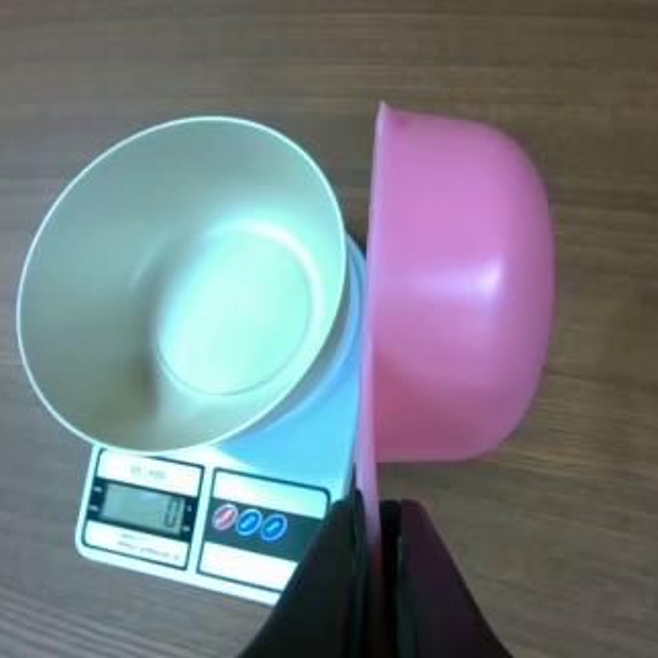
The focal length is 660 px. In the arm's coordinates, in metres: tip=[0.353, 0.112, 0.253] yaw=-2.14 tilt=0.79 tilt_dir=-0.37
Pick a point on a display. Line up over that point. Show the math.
Display: pixel (147, 508)
Spot straight below the gripper: (481, 526)
Offset right in the picture ≈ -0.181 m
Offset up in the picture ≈ 0.008 m
Picture right, in the arm's axes = (cos(yaw), sin(yaw)) = (cos(-2.14), sin(-2.14)) = (-0.539, -0.842)
Picture up, in the arm's axes = (-sin(yaw), cos(yaw)) = (0.842, -0.539)
Move = offset right × picture right + offset up × picture up = -0.181 × (-0.539, -0.842) + 0.008 × (0.842, -0.539) = (0.104, 0.148) m
Goal = tip + move = (0.353, 0.112) + (0.104, 0.148) = (0.457, 0.260) m
Length of the move = √(0.104² + 0.148²) = 0.181 m
Already lined up (within 0.02 m)? 0.181 ≥ 0.02, so no
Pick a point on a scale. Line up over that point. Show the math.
Scale: pixel (202, 516)
Spot straight below the gripper: (481, 526)
Offset right in the picture ≈ -0.147 m
Offset up in the picture ≈ 0.004 m
Picture right, in the arm's axes = (cos(yaw), sin(yaw)) = (cos(-2.14), sin(-2.14)) = (-0.539, -0.842)
Picture up, in the arm's axes = (-sin(yaw), cos(yaw)) = (0.842, -0.539)
Move = offset right × picture right + offset up × picture up = -0.147 × (-0.539, -0.842) + 0.004 × (0.842, -0.539) = (0.083, 0.122) m
Goal = tip + move = (0.353, 0.112) + (0.083, 0.122) = (0.436, 0.234) m
Length of the move = √(0.083² + 0.122²) = 0.148 m
Already lined up (within 0.02 m)? 0.148 ≥ 0.02, so no
